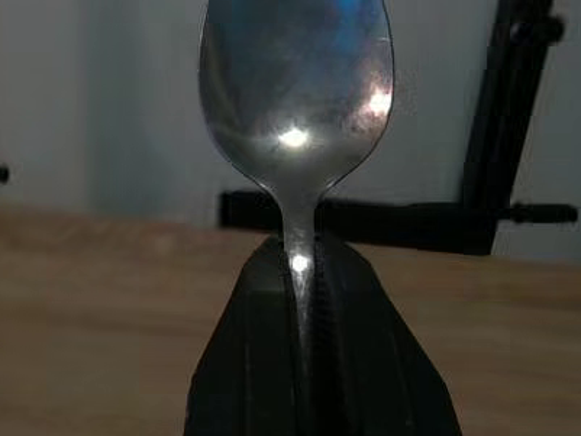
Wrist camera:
**distance from the spot at (200, 391) to the spot at (352, 274)? Give it in meters. Roughly is fine.**
Around 0.03 metres, point to point.

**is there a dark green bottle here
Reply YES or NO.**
NO

**Can you see a shiny silver metal spoon? Reply YES or NO.**
YES

